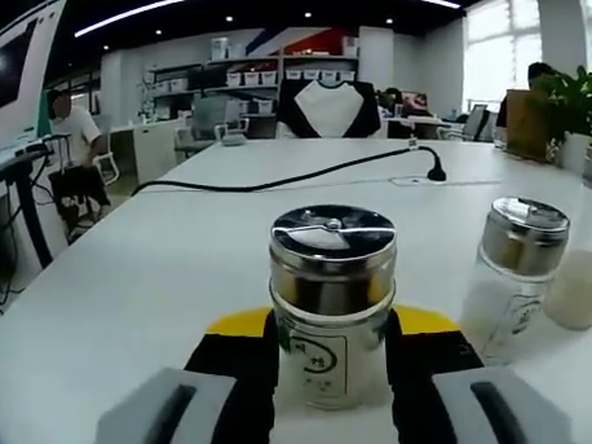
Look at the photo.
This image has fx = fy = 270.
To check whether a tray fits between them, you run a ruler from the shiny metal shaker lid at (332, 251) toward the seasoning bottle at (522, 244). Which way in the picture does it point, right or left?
right
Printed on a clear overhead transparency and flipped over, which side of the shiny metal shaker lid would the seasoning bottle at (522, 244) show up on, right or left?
left
